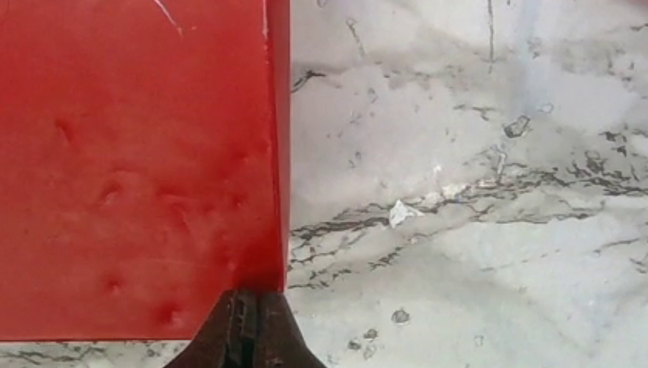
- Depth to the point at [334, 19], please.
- 19.5 centimetres
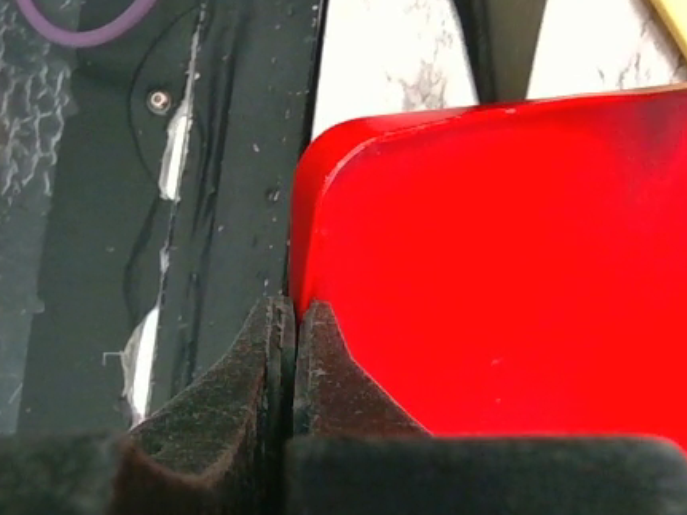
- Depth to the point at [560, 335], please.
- 18.9 centimetres
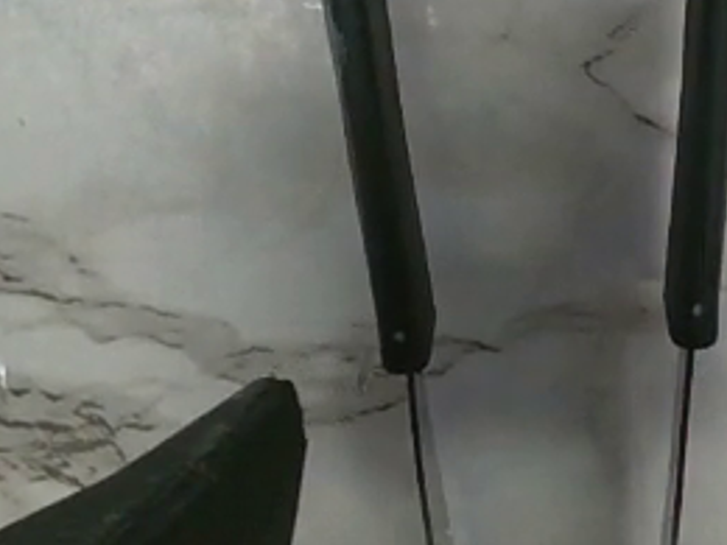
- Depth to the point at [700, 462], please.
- 16.8 centimetres
